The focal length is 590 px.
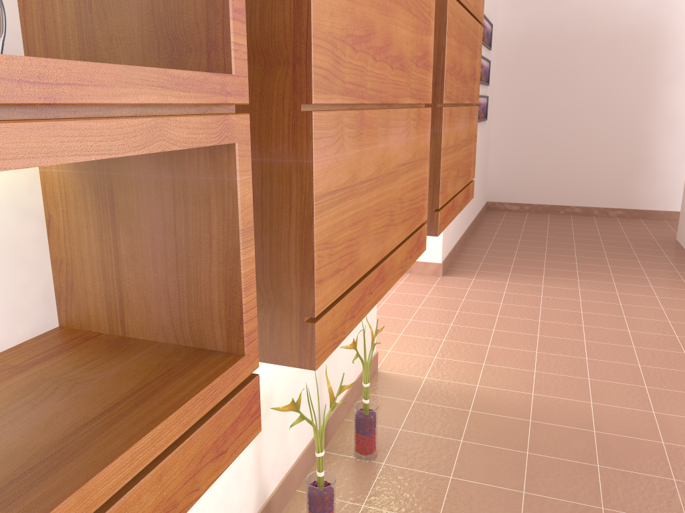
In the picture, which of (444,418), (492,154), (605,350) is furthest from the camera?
(492,154)

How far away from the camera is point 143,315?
79 centimetres

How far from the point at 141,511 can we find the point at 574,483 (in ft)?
5.87

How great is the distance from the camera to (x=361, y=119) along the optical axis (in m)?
1.11

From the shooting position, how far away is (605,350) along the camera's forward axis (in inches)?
120

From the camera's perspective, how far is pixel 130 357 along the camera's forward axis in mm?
743

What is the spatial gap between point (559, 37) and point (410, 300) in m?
4.17

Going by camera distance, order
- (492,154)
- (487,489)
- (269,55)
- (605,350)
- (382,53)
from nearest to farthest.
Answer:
(269,55), (382,53), (487,489), (605,350), (492,154)

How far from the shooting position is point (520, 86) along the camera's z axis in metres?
6.66

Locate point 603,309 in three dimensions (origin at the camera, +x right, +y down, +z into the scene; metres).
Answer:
(1.61, 0.33, 3.66)

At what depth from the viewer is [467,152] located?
2.49m

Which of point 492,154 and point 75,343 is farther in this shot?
point 492,154

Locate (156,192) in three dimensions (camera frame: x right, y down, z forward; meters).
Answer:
(-0.23, -0.08, 0.74)

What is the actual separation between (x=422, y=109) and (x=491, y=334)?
195 centimetres

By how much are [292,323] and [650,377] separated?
2367mm

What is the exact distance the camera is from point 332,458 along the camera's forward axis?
6.98 feet

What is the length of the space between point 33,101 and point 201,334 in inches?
16.1

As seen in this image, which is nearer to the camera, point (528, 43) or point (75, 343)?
point (75, 343)

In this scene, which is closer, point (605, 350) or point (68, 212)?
point (68, 212)

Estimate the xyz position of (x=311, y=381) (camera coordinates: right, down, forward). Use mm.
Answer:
(-106, 425, 2019)

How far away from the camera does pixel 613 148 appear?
650 centimetres

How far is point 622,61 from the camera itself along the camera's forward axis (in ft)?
20.6

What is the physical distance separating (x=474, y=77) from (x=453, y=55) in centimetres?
57
